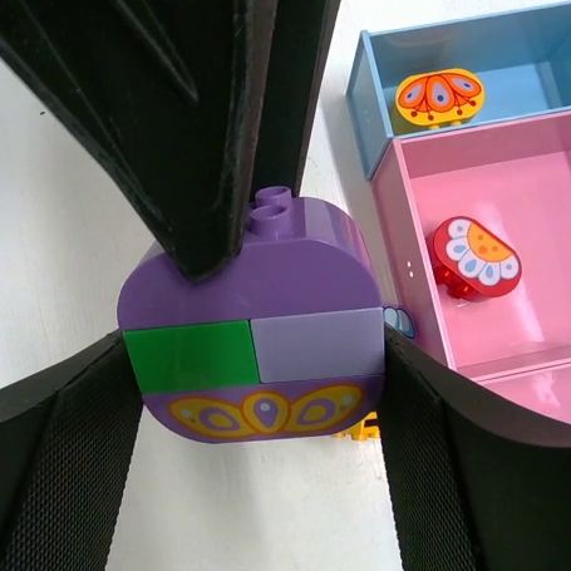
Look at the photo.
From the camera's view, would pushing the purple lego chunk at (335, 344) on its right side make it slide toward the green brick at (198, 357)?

Yes.

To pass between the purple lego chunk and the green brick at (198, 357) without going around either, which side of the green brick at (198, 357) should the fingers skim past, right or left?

Right.

